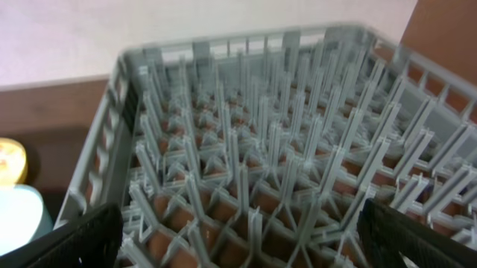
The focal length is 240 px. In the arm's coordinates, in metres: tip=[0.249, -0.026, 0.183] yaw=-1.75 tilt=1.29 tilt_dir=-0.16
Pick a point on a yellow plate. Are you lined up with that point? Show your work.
Yellow plate: pixel (13, 168)
Spot straight below the gripper: below the picture
Error right in the picture: about -0.341 m
Error up in the picture: about 0.182 m
Picture right, in the arm's axes = (cos(yaw), sin(yaw)) = (cos(-1.75), sin(-1.75)) = (-0.178, -0.984)
Picture up, in the arm's axes = (-sin(yaw), cos(yaw)) = (0.984, -0.178)
Move = error right * picture right + error up * picture up = -0.341 * (-0.178, -0.984) + 0.182 * (0.984, -0.178) = (0.240, 0.303) m
New position = tip + move = (0.249, -0.026) + (0.240, 0.303) = (0.489, 0.277) m
Distance to move = sqrt(0.240^2 + 0.303^2) = 0.387 m
Lined up (within 0.02 m)? 0.387 >= 0.02, so no
